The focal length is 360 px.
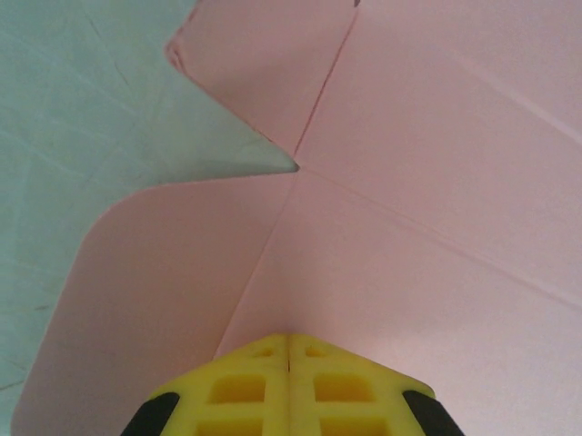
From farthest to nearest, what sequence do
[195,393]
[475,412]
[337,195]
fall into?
[475,412] > [337,195] > [195,393]

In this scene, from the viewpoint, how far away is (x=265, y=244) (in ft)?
0.279

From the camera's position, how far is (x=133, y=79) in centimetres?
7.5

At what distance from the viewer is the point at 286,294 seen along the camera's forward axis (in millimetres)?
89

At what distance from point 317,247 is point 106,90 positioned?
0.194 ft

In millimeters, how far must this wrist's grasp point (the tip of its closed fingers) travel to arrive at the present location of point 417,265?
42

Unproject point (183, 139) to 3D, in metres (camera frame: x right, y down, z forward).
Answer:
(-0.023, -0.018, 0.079)

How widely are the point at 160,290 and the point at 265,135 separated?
0.137 feet

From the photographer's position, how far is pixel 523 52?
0.090 meters

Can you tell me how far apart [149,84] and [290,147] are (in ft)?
0.110

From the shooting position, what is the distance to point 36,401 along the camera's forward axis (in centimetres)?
8.2

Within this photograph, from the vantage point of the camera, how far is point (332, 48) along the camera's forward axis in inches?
3.20

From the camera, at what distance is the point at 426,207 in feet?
0.310

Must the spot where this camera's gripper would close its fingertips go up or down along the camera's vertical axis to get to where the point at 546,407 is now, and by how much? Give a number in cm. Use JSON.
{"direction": "down", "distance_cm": 2.8}

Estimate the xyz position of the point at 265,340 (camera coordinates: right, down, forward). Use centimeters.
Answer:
(-0.5, 2.9, 8.5)

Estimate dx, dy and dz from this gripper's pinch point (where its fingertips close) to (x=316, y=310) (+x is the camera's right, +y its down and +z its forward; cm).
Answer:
(0.7, -1.1, 0.1)

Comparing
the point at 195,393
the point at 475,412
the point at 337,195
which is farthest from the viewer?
the point at 475,412

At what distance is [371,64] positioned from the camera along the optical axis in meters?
0.084

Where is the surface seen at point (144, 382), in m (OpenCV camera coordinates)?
(-0.033, 0.038, 0.082)

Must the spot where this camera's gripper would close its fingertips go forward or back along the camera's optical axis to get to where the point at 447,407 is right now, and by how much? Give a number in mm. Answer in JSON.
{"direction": "forward", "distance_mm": 18}

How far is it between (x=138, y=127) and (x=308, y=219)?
0.044 meters

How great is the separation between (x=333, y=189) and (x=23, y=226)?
0.230 ft

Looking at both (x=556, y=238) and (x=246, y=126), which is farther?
(x=556, y=238)

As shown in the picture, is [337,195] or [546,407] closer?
[337,195]

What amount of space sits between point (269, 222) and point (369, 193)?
0.027 m

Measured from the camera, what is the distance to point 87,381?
79mm

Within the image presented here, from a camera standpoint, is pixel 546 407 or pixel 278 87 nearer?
pixel 278 87
